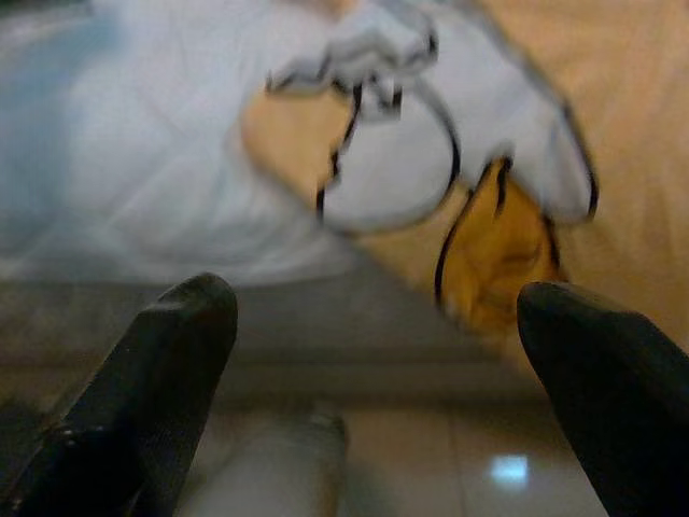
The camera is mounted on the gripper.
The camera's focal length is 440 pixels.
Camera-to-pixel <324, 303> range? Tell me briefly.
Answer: 17.0 inches or so.
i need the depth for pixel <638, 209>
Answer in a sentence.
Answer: It's about 13.0 inches away.
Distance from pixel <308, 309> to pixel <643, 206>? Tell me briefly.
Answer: 11.9 inches or so.
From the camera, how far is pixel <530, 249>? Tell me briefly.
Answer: 14.3 inches, roughly.
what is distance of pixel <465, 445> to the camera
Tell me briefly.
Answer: Maybe 31.5 inches.
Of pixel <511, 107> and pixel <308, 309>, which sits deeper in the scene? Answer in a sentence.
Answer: Pixel <308, 309> is the farther one.
